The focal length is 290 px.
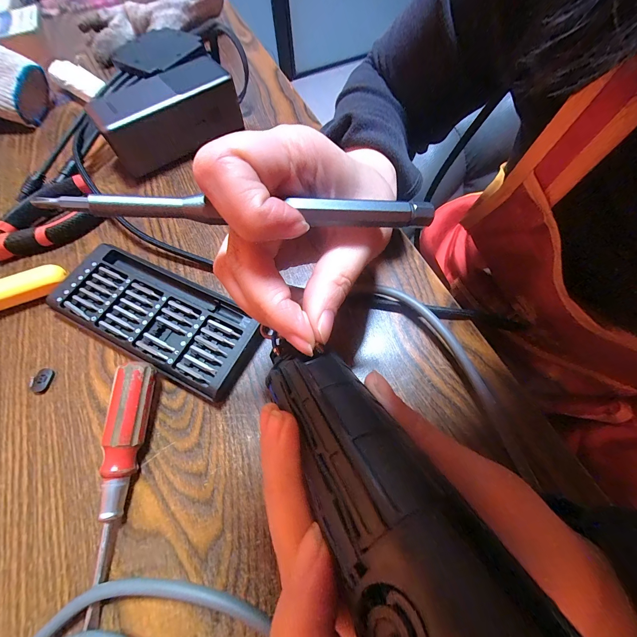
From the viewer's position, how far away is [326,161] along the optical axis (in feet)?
0.365

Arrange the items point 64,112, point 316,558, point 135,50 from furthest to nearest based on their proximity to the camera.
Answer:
point 64,112 > point 135,50 > point 316,558

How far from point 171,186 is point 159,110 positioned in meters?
0.061

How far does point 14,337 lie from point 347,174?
0.266 meters

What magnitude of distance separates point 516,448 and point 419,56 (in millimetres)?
291

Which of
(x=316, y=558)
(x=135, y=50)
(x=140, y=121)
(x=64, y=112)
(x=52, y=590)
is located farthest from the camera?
(x=64, y=112)

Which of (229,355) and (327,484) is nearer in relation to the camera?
(327,484)

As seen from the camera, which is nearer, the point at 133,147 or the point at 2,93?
the point at 133,147

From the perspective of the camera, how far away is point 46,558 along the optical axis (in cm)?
15.7

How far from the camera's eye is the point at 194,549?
15.7 centimetres

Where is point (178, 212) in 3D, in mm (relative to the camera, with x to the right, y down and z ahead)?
(-48, -36, 99)

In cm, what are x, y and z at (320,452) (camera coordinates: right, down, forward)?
(0.1, 3.7, 8.0)

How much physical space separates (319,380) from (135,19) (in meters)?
0.530

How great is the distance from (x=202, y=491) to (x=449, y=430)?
0.502 feet

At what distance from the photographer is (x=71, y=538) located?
161mm

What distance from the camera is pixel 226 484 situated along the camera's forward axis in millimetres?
171

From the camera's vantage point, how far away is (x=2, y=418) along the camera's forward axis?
0.191 meters

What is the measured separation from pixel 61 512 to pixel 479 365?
270 mm

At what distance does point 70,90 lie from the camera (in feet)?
1.119

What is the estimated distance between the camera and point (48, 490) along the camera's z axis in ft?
0.562

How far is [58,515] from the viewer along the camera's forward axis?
16.6 cm

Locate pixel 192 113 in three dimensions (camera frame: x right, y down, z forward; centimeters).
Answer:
(-12.1, -19.7, 27.9)

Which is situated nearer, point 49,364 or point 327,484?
point 327,484
